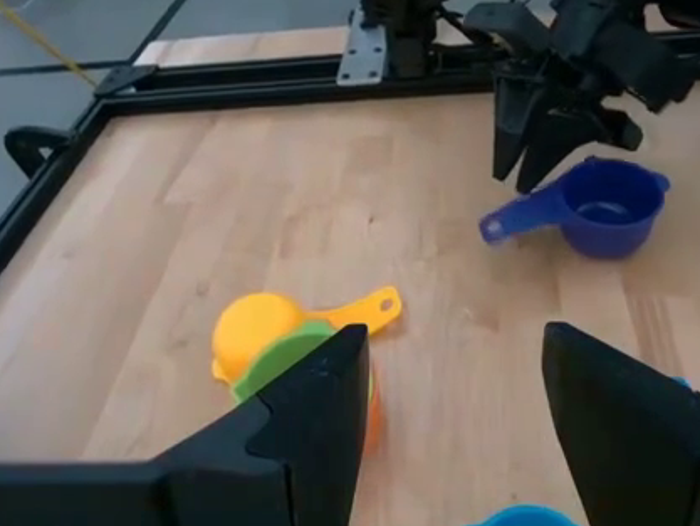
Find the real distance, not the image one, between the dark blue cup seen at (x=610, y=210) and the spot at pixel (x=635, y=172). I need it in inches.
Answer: 1.4
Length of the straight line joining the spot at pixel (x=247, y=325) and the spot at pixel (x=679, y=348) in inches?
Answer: 11.5
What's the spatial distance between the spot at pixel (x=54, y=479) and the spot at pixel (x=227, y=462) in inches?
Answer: 0.9
